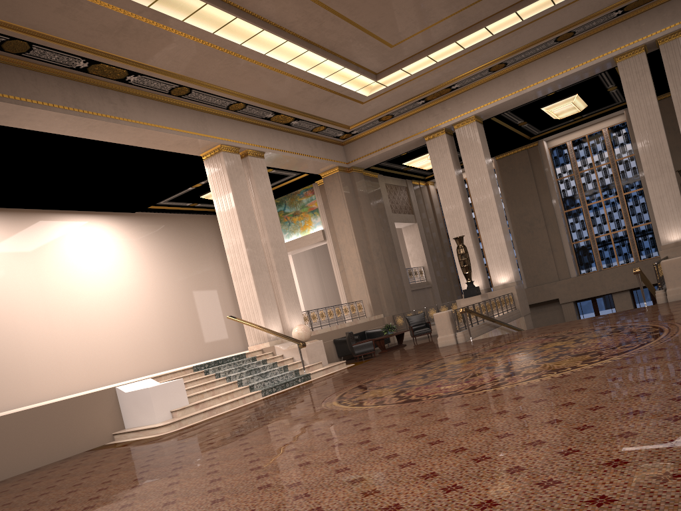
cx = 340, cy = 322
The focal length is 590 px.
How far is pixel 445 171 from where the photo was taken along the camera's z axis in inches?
739

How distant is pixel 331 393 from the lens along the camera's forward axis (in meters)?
9.87

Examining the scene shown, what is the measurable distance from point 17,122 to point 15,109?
56 centimetres

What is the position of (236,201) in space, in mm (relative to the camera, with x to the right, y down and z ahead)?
(-2713, -3149, 15273)

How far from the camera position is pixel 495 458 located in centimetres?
386

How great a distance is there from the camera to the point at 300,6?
11.7 meters

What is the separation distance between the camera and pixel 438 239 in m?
26.1

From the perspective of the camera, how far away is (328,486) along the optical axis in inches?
164

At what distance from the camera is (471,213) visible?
19.1m

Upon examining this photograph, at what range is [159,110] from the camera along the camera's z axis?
13.5m

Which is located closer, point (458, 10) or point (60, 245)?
point (458, 10)

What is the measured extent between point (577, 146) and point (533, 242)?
4.09 metres

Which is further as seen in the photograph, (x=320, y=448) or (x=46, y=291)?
(x=46, y=291)

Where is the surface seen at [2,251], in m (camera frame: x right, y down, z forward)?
(-9.04, -1.92, 15.70)

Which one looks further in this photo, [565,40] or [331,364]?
[565,40]

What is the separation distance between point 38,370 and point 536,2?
1563cm

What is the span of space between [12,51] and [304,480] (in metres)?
10.2

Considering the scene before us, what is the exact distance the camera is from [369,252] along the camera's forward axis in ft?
67.6

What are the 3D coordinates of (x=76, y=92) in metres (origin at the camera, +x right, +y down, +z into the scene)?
(-5.28, -4.60, 11.73)

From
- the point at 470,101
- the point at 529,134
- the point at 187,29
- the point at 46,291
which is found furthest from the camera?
the point at 529,134

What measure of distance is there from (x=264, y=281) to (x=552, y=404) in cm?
1136

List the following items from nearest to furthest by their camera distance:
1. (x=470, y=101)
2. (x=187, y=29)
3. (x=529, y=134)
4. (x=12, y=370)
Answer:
(x=187, y=29) < (x=12, y=370) < (x=470, y=101) < (x=529, y=134)

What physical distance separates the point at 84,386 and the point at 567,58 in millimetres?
16514
